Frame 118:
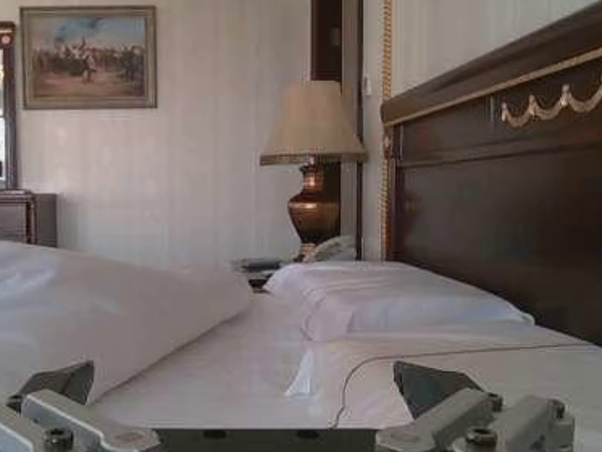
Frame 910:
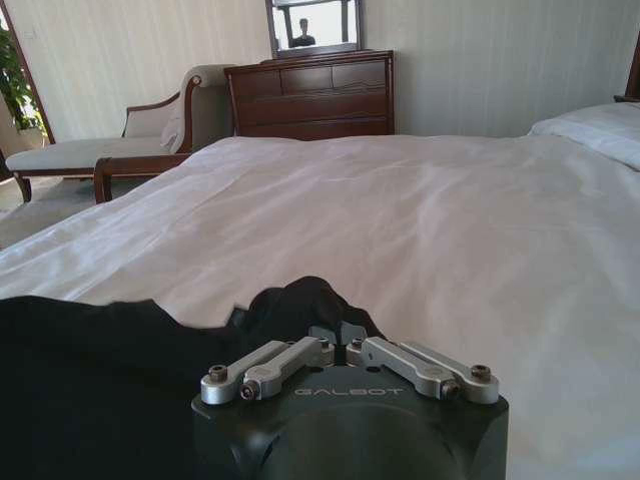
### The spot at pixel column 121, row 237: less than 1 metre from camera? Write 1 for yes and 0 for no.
1

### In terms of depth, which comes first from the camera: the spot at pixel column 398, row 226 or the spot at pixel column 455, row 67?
The closer one is the spot at pixel column 398, row 226.

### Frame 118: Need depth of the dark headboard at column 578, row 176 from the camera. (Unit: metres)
Looks like 1.16 metres.

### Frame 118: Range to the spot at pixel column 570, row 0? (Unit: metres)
The depth is 1.24 metres.

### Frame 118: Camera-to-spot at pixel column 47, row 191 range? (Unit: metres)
Its depth is about 3.66 metres.

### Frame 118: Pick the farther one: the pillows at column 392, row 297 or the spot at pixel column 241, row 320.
It's the spot at pixel column 241, row 320.

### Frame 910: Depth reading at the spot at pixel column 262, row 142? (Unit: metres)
Somewhere near 1.22 metres.

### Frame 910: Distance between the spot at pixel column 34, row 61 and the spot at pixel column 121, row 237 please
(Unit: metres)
That's roughly 3.97 metres.

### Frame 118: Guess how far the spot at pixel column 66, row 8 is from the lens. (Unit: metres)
3.61 metres from the camera.

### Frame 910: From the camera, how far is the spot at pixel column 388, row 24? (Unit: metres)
The depth is 2.83 metres.

